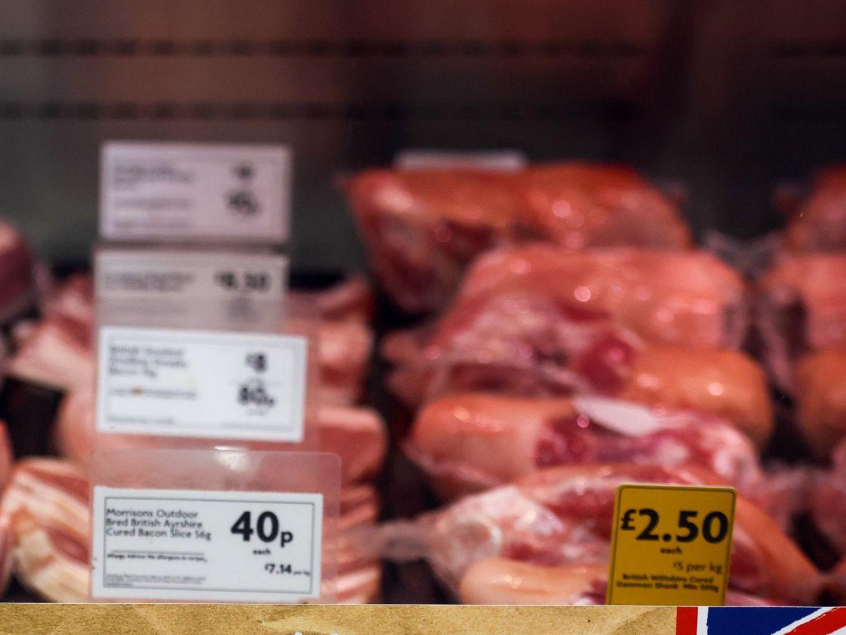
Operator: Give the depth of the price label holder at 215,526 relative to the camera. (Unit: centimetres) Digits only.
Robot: 87.3
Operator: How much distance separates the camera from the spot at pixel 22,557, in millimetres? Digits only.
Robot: 1143
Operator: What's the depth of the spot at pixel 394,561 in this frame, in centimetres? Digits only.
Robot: 117.7
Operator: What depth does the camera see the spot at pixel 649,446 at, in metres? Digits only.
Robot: 1.231
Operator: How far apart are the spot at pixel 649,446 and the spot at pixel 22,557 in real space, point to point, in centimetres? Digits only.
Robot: 37.2
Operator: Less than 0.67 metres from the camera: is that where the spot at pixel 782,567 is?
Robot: no
